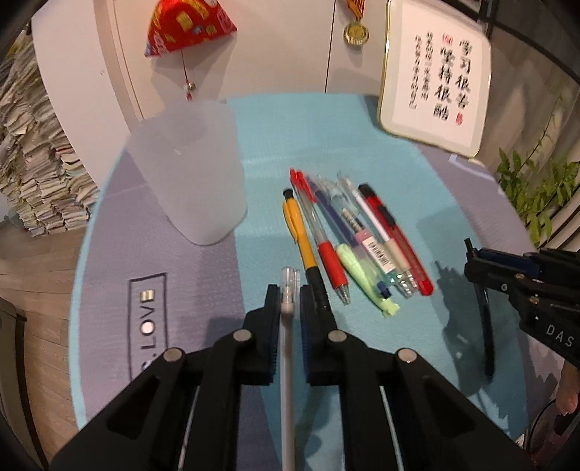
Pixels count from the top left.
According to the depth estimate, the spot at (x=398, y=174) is 0.239m from the camera.
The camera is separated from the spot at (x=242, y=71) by 0.454m.
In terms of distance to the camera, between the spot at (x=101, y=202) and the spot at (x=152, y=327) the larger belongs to the spot at (x=101, y=202).
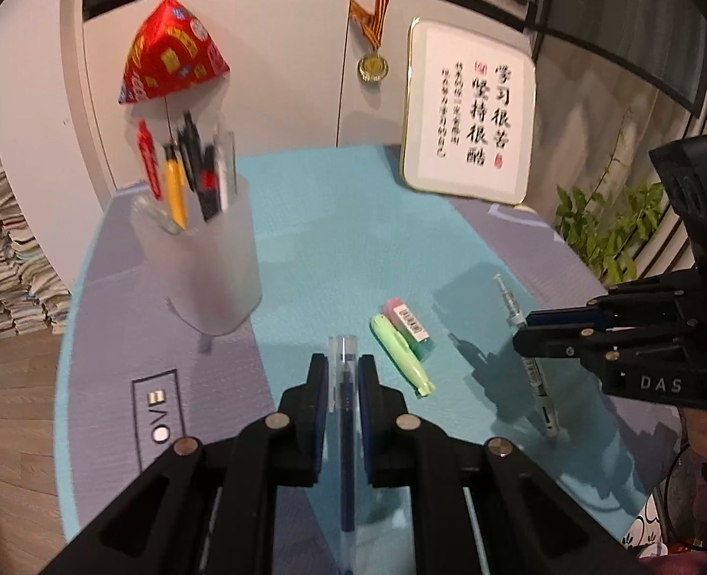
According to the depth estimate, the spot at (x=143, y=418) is 0.149m from the camera.
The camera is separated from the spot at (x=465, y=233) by 0.316m.
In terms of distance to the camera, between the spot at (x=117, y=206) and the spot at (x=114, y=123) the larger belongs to the spot at (x=114, y=123).
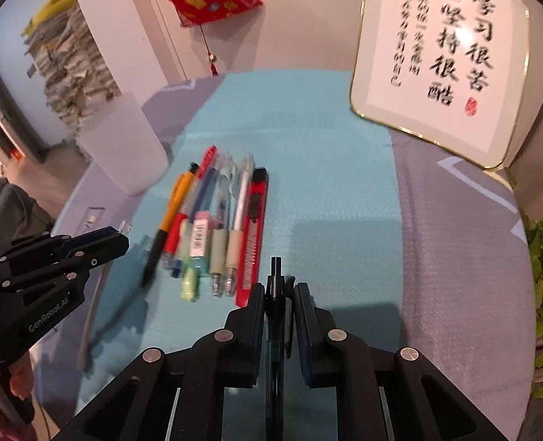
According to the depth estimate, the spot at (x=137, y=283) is 0.180m from the camera.
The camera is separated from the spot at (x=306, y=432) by 0.102m.
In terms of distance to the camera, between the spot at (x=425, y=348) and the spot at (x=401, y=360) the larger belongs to the spot at (x=425, y=348).
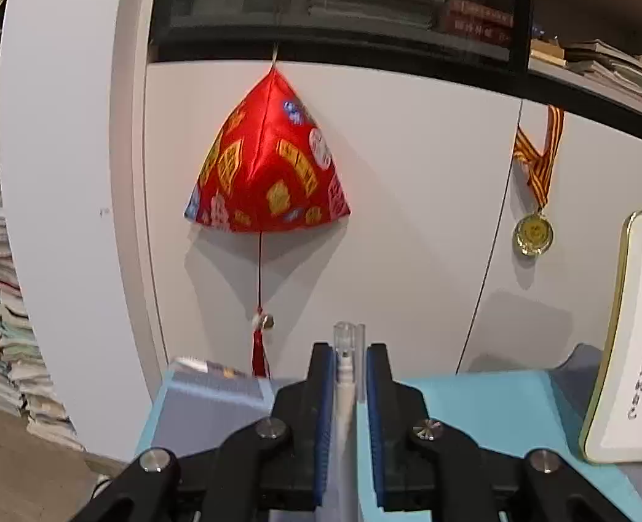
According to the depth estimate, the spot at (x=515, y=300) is 0.581m from the camera.
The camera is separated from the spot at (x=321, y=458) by 0.075m.
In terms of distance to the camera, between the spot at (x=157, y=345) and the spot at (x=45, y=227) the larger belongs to the spot at (x=157, y=345).
